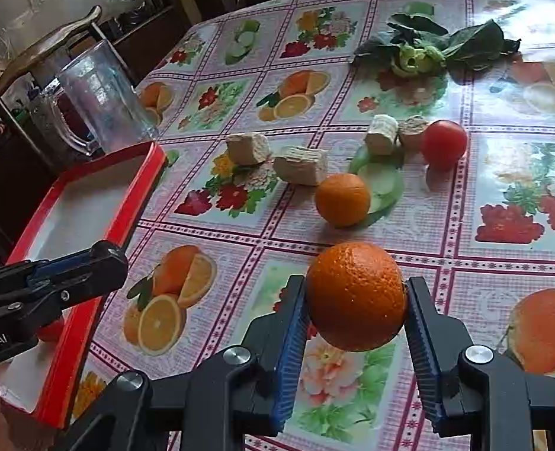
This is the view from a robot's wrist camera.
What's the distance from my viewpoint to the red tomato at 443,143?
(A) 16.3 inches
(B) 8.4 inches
B
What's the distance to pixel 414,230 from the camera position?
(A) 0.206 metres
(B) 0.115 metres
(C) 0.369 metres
A
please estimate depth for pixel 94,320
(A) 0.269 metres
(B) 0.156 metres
A
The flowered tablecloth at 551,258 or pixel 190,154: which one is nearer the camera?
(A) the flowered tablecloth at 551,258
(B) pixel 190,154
A
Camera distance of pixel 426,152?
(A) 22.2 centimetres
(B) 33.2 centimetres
A
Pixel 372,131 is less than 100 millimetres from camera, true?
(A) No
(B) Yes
A
